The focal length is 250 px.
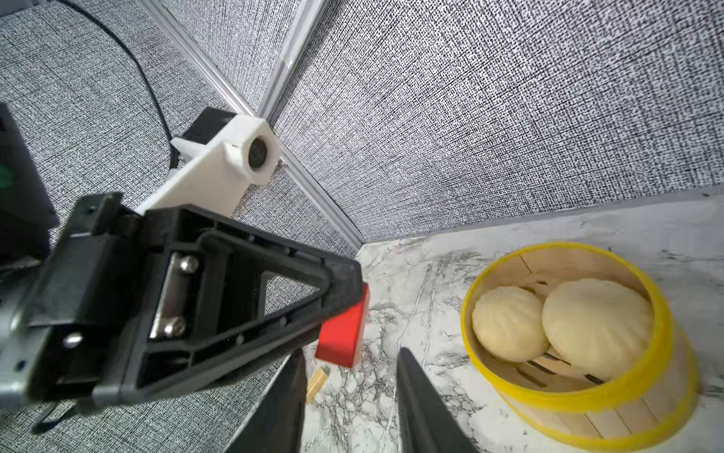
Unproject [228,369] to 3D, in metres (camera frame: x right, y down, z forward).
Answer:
(-0.044, 0.051, 0.091)

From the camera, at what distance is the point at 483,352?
0.27 metres

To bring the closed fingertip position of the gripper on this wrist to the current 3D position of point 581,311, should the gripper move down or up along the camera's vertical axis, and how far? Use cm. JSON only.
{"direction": "down", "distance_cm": 2.0}

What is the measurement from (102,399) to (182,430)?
728 mm

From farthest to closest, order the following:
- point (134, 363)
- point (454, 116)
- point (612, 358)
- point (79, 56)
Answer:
point (79, 56) → point (454, 116) → point (612, 358) → point (134, 363)

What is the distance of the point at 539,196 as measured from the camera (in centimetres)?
42.5

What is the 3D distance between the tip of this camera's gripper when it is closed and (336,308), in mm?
19

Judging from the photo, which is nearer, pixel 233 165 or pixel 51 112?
pixel 233 165

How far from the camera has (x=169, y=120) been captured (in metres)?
0.66

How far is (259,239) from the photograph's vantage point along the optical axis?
10.5cm

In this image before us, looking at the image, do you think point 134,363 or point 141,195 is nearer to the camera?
point 134,363

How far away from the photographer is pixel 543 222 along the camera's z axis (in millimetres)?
394

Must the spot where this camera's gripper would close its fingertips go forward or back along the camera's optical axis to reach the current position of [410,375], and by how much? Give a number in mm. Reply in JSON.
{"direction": "back", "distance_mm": 17}

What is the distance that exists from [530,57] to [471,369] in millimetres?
376

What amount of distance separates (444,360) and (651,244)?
26.3 centimetres

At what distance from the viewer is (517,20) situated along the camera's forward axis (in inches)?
12.07

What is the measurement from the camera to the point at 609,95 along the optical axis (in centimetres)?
30.1

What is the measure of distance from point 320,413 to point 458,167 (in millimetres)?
486

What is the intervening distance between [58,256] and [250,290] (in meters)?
0.07

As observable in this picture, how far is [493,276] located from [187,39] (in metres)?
0.89

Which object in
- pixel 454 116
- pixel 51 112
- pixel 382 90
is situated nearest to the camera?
pixel 454 116

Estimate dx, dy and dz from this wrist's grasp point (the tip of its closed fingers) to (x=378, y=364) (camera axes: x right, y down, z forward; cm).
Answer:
(4.6, 18.0, 33.0)

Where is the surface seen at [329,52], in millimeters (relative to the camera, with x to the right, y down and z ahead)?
(-42, -293, 480)

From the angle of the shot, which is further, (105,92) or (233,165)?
(105,92)

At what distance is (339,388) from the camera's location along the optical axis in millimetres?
447

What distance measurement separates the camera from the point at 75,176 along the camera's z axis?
0.56m

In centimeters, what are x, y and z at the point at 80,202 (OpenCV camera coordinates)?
(-9.8, -0.5, 9.2)
